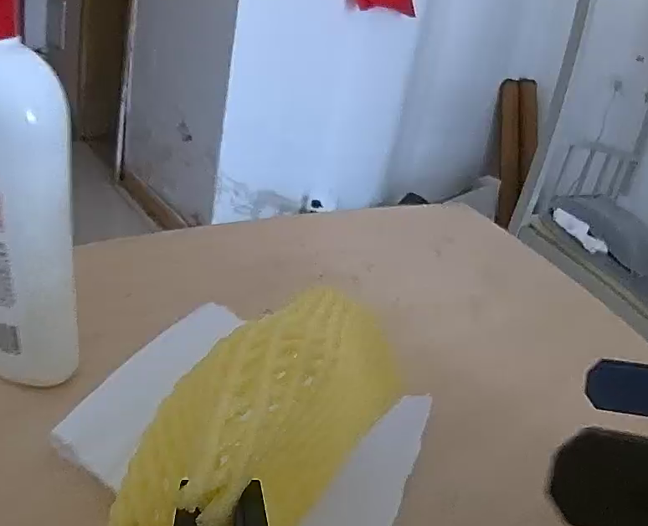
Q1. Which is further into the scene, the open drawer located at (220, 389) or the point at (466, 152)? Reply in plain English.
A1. No open drawer in view, so I can't say.

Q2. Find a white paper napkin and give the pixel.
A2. (368, 492)

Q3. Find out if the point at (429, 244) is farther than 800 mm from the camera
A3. Nope

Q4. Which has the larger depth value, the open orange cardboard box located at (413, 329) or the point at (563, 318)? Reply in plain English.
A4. This photo doesn't show any open orange cardboard box.

